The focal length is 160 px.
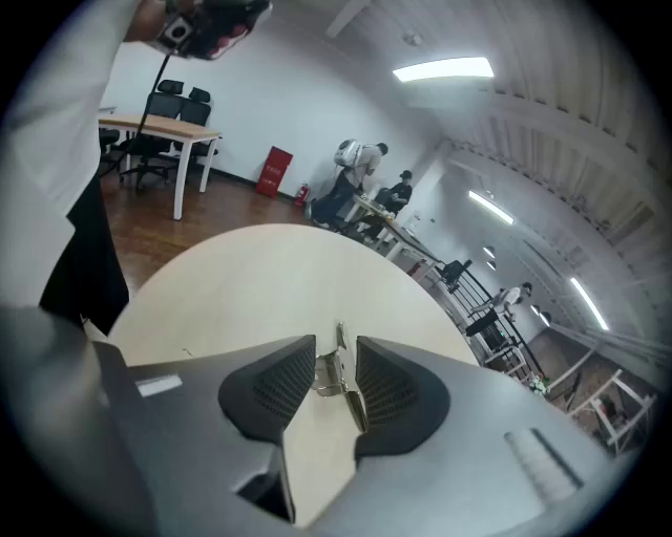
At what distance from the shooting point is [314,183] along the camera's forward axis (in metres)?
2.09

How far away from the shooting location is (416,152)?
2087mm

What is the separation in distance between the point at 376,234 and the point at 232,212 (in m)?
1.98

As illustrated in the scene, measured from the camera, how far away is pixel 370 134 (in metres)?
1.80

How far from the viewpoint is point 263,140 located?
1.55m

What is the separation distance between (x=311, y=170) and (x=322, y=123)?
646 mm

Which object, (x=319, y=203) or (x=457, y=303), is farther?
(x=457, y=303)

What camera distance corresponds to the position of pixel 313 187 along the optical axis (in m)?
2.12

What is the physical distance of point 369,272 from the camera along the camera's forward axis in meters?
0.42

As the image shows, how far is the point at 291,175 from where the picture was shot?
1.95 m

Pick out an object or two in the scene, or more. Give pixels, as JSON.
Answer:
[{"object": "clip", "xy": [334, 372]}]

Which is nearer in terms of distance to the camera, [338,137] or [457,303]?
[338,137]

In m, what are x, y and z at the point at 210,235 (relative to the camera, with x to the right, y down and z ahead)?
(-0.927, -0.235, 0.979)

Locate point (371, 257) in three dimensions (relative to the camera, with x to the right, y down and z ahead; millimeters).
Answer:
(112, -31, 499)

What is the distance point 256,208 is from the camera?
5.163ft

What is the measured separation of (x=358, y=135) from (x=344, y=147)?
675 millimetres

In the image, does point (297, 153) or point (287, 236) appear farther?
point (297, 153)

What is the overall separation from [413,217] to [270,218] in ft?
8.20
